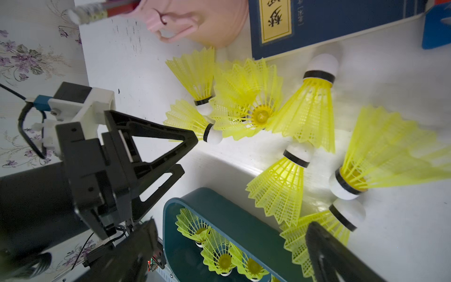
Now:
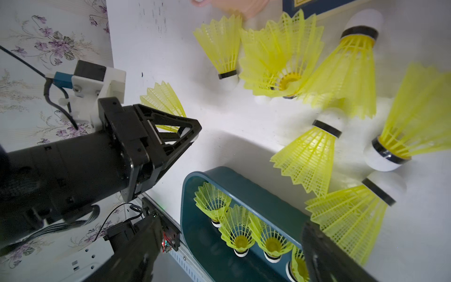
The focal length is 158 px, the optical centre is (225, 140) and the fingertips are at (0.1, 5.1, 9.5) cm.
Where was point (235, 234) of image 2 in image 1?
[218, 253]
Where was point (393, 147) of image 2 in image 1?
[351, 181]
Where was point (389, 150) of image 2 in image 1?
[348, 182]
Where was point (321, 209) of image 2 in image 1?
[294, 236]
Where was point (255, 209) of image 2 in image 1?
[233, 237]
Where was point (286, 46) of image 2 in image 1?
[254, 85]
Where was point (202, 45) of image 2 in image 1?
[176, 75]
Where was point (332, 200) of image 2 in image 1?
[303, 226]
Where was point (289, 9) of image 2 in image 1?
[257, 45]
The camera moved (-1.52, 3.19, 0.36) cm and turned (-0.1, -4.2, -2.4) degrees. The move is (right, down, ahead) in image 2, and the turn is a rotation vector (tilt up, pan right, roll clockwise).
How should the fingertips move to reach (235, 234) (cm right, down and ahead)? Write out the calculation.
In image 1: (218, 253)
Lens distortion: small
Without the rotation = (218, 253) rotated by (0.1, 4.2, 2.4) degrees = (225, 252)
Parallax in y = 252 − 234 = 18 px
Pixels from centre = 252 − 140 = 112 px
Depth = (focal length × move down − pixels from centre × move ahead) ÷ parallax = (158 × 3.19 − 112 × 0.36) ÷ 18 = (504.02 − 40.32) ÷ 18 = 463.7 ÷ 18 = 25.8 cm
Right of the camera ≈ 1.6 cm
Down from the camera ≈ 14.3 cm
Offset = (right, down, depth) − fingertips = (1.6, 14.3, 25.8) − (0.1, 5.1, 9.5) = (1.5, 9.2, 16.3) cm
Between the fingers? no
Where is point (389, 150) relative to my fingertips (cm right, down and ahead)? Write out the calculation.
In image 1: (348, 182)
Lens distortion: small
Without the rotation = (348, 182) rotated by (0.1, 4.2, 2.4) degrees = (366, 190)
Parallax in y = 190 − 150 = 40 px
Pixels from centre = 190 − 140 = 50 px
Depth = (focal length × move down − pixels from centre × move ahead) ÷ parallax = (158 × 3.19 − 50 × 0.36) ÷ 40 = (504.02 − 18) ÷ 40 = 486.02 ÷ 40 = 12.2 cm
Right of the camera = (x − centre x) × depth ÷ focal length = (389 − 225) × 12.2 ÷ 158 = 12.7 cm
Down from the camera = (y − centre y) × depth ÷ focal length = (150 − 140) × 12.2 ÷ 158 = 0.8 cm
Offset = (right, down, depth) − fingertips = (12.7, 0.8, 12.2) − (0.1, 5.1, 9.5) = (12.6, -4.3, 2.7) cm
Between the fingers? no
